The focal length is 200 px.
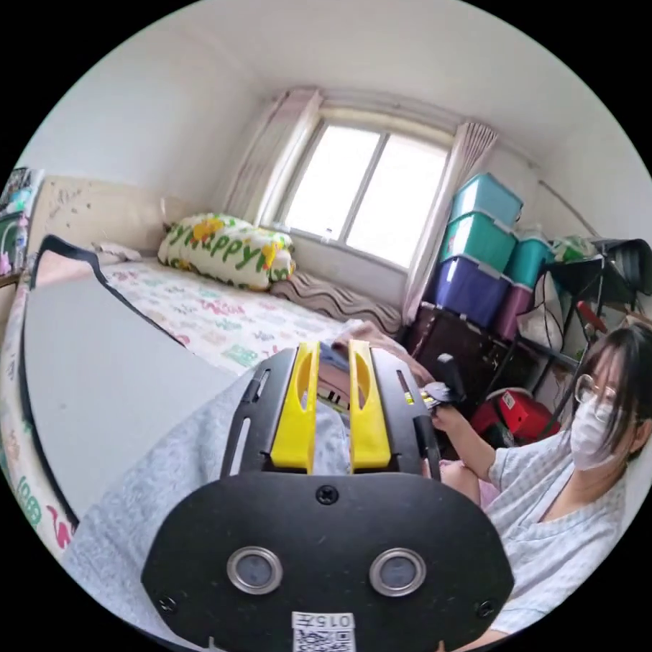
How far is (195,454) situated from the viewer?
0.262m

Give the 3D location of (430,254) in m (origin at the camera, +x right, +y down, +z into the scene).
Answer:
(0.971, -0.688, 1.679)

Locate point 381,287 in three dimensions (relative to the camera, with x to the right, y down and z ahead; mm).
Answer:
(578, -412, 2048)

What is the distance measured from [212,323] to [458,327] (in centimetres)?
148.6

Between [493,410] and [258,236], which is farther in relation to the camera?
[258,236]

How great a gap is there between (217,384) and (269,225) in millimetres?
2304

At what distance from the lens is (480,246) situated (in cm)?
114.0

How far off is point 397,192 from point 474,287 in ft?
5.239

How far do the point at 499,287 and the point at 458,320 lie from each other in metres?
0.432

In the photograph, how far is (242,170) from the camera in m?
2.005

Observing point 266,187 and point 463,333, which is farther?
point 266,187

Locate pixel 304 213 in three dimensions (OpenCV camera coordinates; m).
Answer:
(-0.284, -1.434, 2.341)

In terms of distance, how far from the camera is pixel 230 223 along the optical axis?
1.645m

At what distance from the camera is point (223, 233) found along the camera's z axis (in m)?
1.546

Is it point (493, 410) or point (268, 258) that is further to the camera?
point (268, 258)

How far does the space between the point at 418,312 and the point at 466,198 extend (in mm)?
1123

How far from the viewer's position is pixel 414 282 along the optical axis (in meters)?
1.759

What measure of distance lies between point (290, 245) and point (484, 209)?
1809 millimetres

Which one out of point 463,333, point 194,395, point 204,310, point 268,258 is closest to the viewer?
point 194,395

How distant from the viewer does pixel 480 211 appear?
1086mm

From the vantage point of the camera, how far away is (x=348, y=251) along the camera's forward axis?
6.895 feet

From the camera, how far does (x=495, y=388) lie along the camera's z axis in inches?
42.75

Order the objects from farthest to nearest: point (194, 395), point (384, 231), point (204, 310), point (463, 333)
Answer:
point (384, 231)
point (463, 333)
point (204, 310)
point (194, 395)
